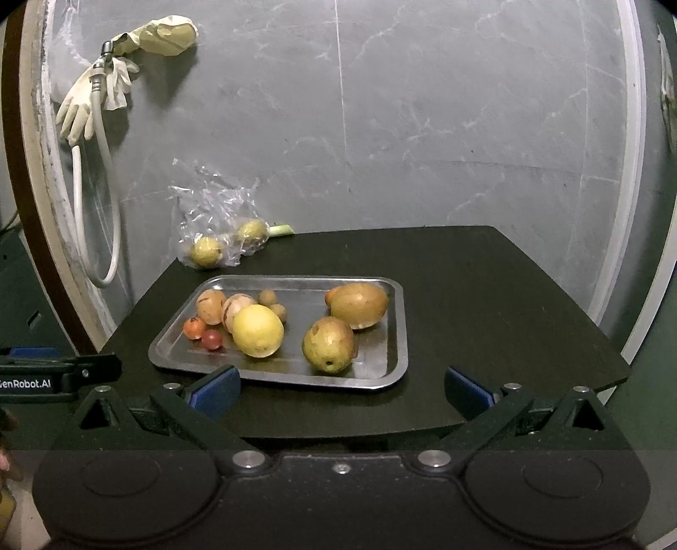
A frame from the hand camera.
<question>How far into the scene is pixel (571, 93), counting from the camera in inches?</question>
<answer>about 19.0 in</answer>
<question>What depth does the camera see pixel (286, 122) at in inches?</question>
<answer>about 21.3 in</answer>
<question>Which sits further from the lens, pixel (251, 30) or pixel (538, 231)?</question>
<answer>pixel (538, 231)</answer>
